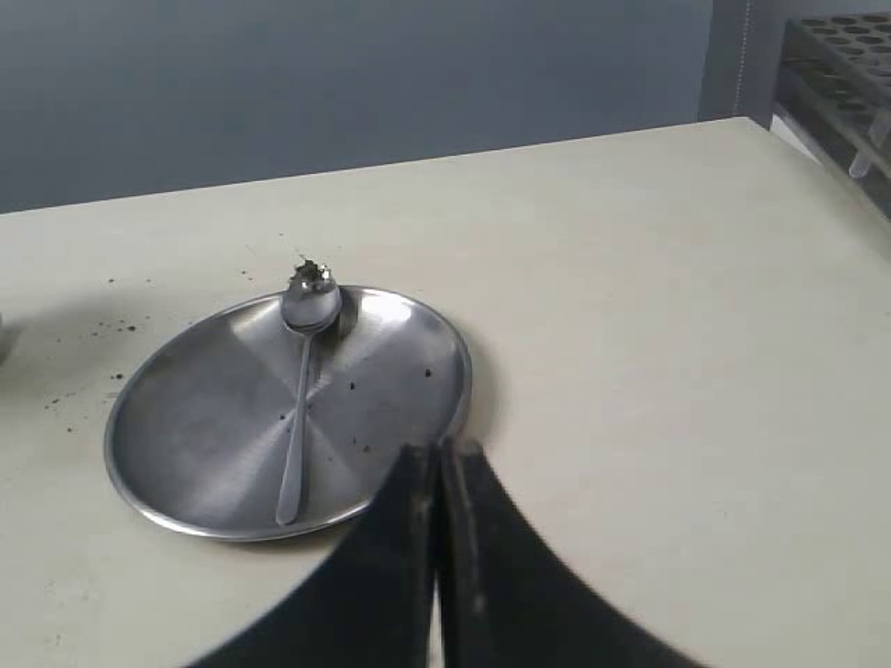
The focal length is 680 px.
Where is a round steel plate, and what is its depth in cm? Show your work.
Position in the image: (199, 423)
Endpoints: (110, 473), (468, 353)
Size in the image = √((468 − 110)² + (473 − 353)²) = 378 px
Actual size ≈ 20.4 cm
Depth = focal length × actual size ÷ size in the image = 680 × 20.4 ÷ 378 = 36.7 cm
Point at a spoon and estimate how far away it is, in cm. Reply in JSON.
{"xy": [311, 302], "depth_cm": 44.3}
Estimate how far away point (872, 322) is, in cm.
42.5
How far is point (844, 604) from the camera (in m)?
0.284
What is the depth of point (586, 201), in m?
0.590
